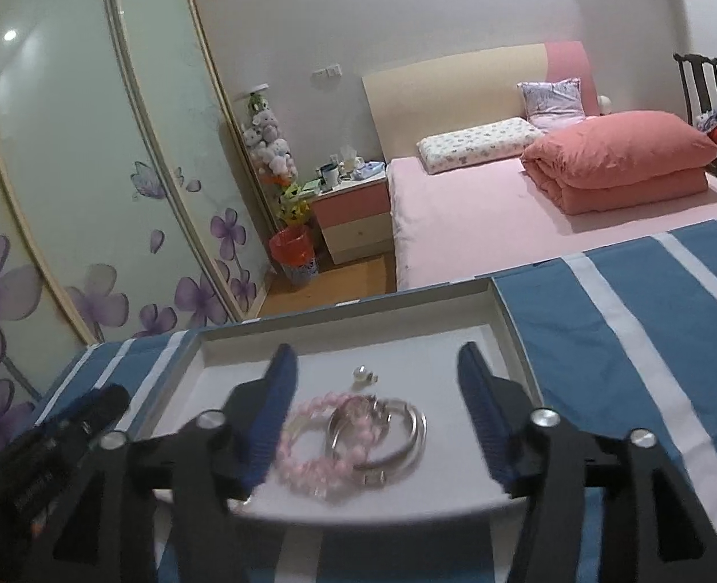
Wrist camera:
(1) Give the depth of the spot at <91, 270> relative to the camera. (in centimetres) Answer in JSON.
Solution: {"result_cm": 92.6}
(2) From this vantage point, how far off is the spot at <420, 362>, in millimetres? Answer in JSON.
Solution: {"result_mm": 288}
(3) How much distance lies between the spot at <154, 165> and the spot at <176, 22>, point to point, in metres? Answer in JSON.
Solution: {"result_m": 1.004}
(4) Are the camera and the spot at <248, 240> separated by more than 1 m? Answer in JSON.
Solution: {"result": true}
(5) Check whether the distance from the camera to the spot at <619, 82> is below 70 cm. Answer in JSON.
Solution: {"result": false}
